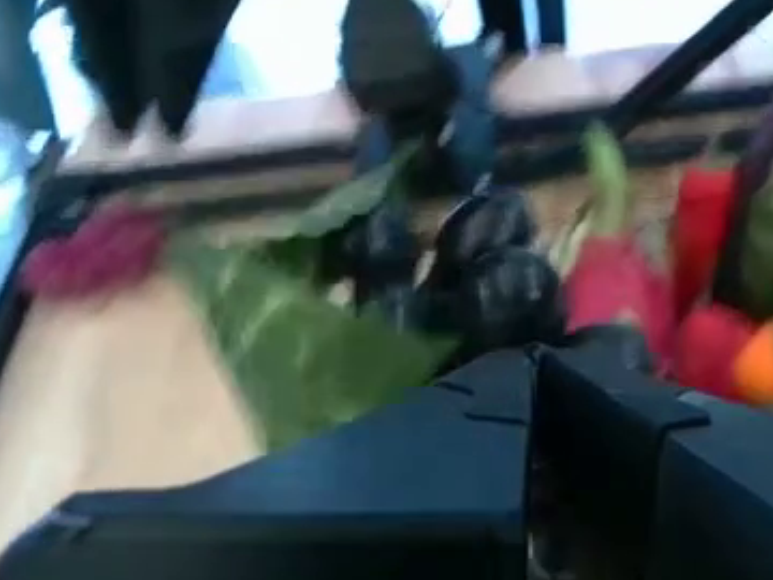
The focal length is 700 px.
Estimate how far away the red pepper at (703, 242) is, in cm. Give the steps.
Actual span ~ 3.4 cm
Endpoints: (671, 236), (722, 246)
Span in the image = sqrt((722 - 671)**2 + (246 - 236)**2) = 52 px
Depth = focal length * actual span / span in the image = 700 * 3.4 / 52 = 45.8 cm
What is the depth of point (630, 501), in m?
0.066
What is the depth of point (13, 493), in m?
0.508
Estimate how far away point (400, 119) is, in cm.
55.9
